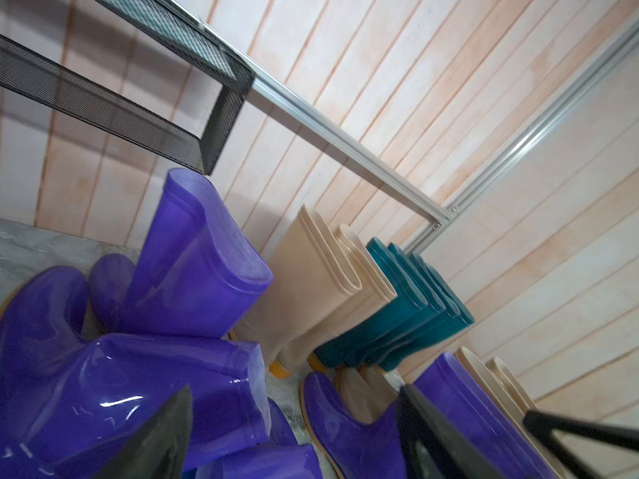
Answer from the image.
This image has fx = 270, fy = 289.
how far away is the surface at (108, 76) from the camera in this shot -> approx. 347mm
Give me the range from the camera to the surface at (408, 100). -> approx. 579mm
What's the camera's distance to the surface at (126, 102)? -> approx. 341mm
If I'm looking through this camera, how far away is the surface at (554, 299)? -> approx. 669mm
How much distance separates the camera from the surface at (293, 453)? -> approx. 256mm
